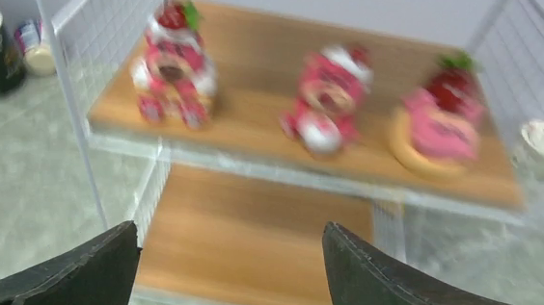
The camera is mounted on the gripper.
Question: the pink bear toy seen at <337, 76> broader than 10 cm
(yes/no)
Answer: No

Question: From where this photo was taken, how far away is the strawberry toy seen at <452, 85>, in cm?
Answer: About 23.1 cm

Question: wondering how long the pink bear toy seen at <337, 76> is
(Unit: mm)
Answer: About 65 mm

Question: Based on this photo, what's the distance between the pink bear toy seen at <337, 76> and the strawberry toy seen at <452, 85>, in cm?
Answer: About 7.5 cm

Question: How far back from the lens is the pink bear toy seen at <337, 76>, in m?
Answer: About 0.219 m

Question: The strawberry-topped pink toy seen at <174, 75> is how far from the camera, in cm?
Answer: About 23.3 cm

